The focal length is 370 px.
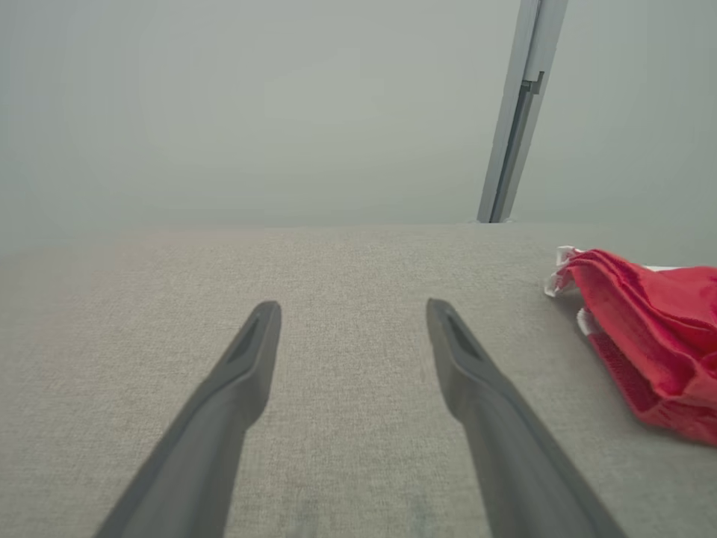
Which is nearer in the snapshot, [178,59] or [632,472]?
[632,472]

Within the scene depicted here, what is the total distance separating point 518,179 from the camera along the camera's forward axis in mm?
682

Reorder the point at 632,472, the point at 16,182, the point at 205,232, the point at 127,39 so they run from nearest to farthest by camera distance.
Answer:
the point at 632,472
the point at 205,232
the point at 127,39
the point at 16,182

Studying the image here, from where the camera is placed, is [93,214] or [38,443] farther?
[93,214]

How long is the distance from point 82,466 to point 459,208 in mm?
649

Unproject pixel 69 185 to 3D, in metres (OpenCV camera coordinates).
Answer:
(-0.470, -0.135, 0.590)

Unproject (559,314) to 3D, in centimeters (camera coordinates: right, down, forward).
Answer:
(14.1, 3.3, 25.9)

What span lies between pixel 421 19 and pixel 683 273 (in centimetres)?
47.5

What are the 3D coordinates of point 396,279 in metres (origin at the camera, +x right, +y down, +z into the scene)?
(0.031, 0.009, 0.301)

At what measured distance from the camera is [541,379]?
8.33 inches

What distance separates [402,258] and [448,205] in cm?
39.4

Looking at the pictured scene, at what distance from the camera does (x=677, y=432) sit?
0.183 m

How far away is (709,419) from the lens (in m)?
0.166

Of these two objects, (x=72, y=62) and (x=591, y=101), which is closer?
(x=72, y=62)

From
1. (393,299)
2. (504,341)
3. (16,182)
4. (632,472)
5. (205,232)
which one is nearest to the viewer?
(632,472)

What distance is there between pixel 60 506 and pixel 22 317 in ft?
0.591

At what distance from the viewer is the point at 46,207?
1.987 ft

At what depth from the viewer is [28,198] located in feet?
1.944

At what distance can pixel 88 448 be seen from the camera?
0.178 meters

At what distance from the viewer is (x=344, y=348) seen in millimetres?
232

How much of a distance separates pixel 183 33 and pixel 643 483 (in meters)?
0.650

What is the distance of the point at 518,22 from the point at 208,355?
0.619 metres

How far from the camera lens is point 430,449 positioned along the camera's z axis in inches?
6.99
